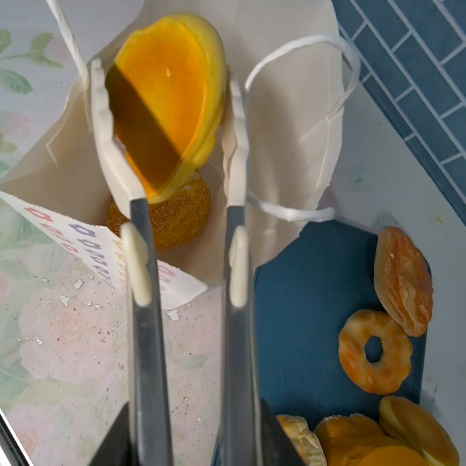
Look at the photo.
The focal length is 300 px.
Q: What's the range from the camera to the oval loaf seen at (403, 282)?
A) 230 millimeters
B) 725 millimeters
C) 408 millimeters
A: C
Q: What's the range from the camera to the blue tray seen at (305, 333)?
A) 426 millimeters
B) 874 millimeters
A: A
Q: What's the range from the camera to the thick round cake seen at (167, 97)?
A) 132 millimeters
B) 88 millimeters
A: A
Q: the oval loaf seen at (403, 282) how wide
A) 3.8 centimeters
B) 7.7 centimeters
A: B
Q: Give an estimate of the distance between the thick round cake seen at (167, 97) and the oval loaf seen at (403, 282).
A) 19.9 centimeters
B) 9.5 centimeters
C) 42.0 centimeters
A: C
